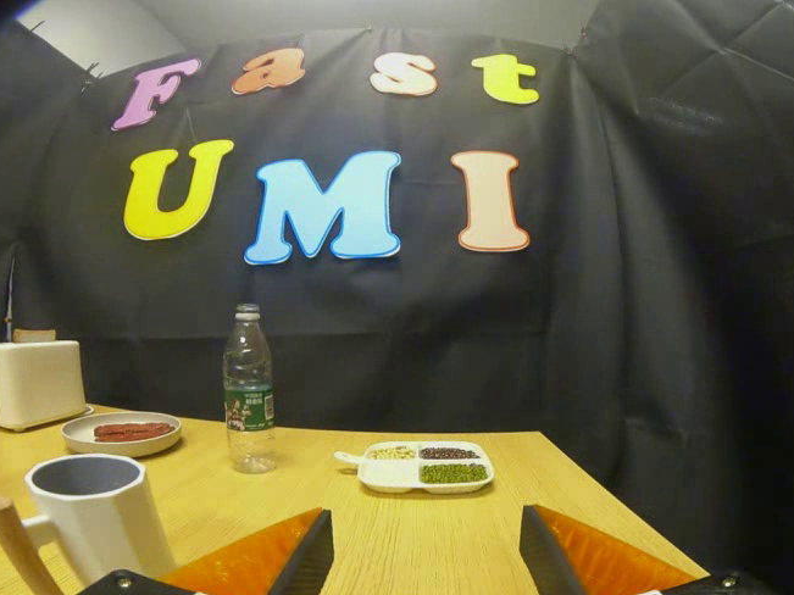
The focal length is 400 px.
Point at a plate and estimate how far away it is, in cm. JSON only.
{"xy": [392, 473], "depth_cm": 40.7}
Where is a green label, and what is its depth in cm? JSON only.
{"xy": [251, 404], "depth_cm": 44.4}
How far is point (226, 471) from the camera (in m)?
0.423
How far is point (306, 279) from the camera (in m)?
0.808
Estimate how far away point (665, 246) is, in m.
0.655
